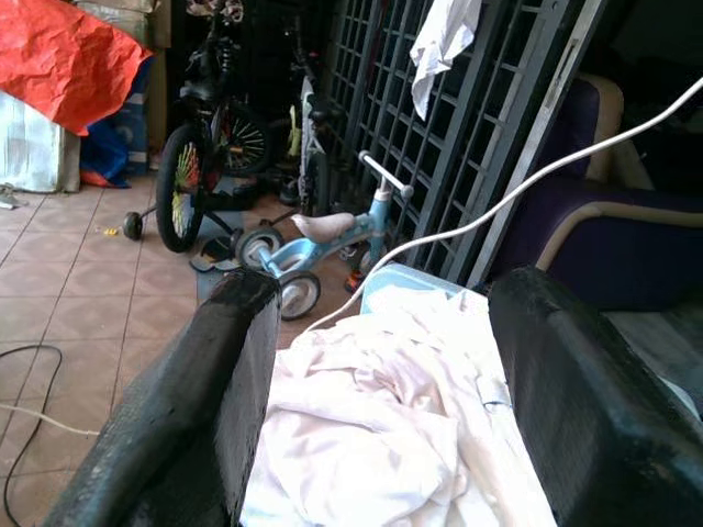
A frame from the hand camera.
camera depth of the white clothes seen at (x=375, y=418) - 29.2 centimetres
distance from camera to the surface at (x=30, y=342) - 109.3 centimetres
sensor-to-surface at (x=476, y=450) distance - 31.9 centimetres
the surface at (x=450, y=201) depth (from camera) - 134.8 centimetres
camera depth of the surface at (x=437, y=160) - 138.4 centimetres
